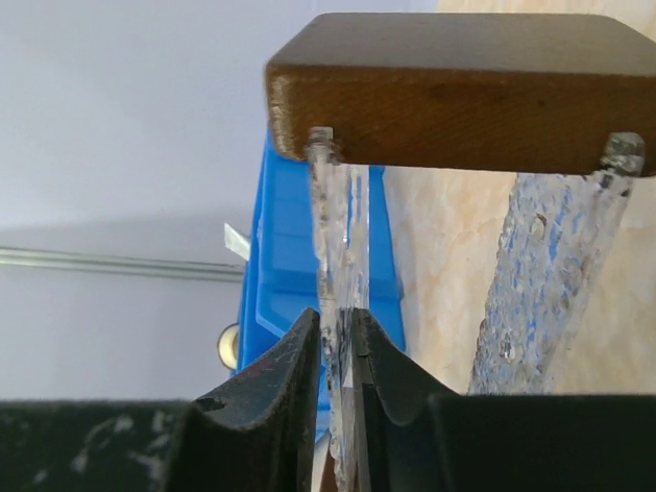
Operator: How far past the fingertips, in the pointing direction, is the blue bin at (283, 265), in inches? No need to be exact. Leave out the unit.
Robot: 5
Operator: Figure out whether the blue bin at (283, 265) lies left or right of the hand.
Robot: left
